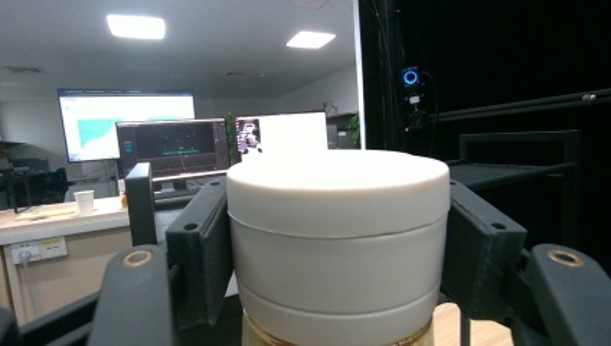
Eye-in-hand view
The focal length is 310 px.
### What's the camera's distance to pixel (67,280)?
~1.16 m.

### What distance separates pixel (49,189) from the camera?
~4.73 m.

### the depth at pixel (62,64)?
~4.27 m.

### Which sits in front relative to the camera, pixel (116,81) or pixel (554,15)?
Pixel (554,15).

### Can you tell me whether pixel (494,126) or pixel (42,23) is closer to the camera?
Pixel (494,126).

